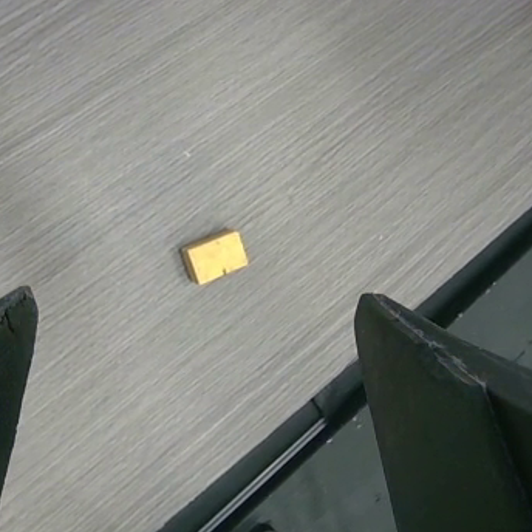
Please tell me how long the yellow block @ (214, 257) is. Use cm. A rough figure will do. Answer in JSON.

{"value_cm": 4}

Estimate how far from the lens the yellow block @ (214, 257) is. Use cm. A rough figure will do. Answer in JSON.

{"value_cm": 34}

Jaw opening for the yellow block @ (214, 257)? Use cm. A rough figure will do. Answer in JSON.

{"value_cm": 2}

